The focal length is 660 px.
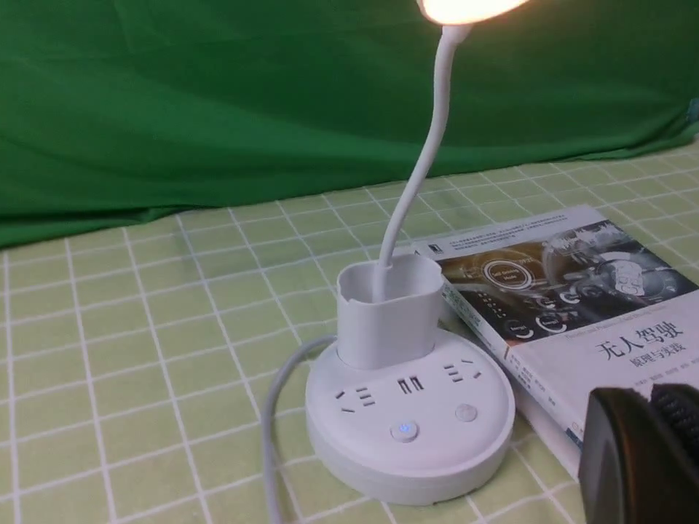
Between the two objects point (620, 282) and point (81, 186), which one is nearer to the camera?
point (620, 282)

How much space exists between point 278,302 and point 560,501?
259mm

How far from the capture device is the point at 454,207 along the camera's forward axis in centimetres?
66.9

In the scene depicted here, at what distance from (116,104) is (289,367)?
272 mm

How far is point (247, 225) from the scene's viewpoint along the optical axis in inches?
24.46

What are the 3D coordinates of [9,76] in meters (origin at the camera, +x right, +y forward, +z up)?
(-0.258, 0.523, 0.141)

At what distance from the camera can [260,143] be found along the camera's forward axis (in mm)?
621

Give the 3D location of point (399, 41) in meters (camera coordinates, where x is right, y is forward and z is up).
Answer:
(0.047, 0.620, 0.208)

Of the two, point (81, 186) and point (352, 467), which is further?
point (81, 186)

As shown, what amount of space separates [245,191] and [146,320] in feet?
0.609

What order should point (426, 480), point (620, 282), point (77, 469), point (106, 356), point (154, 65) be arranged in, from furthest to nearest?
point (154, 65) → point (620, 282) → point (106, 356) → point (77, 469) → point (426, 480)

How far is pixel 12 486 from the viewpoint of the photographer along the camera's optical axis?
38.9cm

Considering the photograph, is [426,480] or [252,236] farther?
[252,236]

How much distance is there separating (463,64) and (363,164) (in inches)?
5.59

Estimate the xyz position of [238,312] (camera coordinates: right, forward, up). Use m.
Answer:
(-0.086, 0.520, -0.040)

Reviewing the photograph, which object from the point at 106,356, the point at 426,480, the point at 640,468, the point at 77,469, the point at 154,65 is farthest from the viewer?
the point at 154,65

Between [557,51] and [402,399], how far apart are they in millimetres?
464

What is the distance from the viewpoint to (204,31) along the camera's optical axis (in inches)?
21.94

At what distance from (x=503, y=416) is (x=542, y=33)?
442mm

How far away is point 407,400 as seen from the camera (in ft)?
1.337

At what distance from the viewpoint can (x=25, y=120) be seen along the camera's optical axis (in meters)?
0.544

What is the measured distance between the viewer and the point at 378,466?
37.2 centimetres

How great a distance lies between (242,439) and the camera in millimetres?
419
